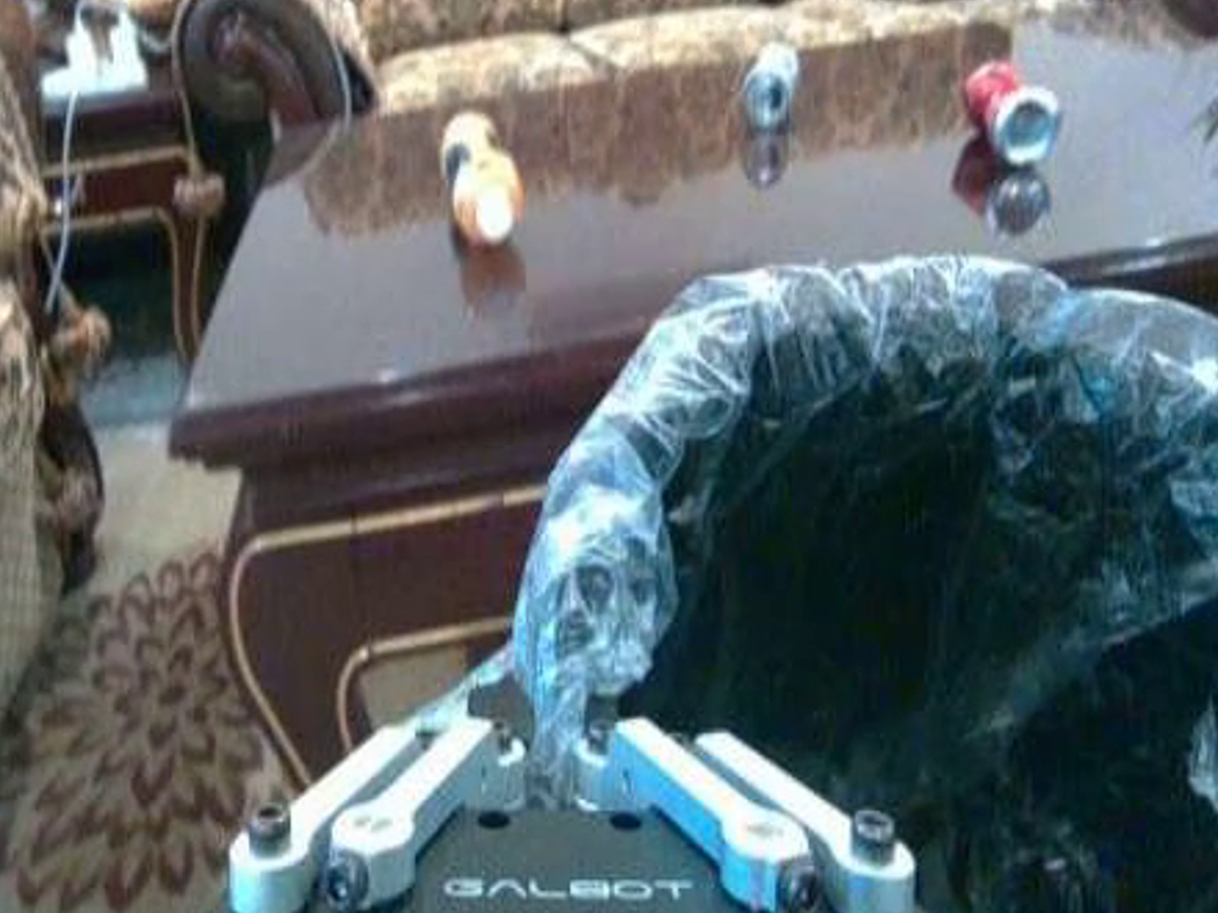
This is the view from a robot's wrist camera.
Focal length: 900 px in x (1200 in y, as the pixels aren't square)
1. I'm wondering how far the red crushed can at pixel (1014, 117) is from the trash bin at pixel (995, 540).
74.7 cm or so.
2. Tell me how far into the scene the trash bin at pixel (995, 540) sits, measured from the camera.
That's 26.4 cm.
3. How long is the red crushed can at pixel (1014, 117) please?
It's about 11.0 cm long.
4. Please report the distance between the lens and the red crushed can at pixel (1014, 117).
87.3 cm or so.
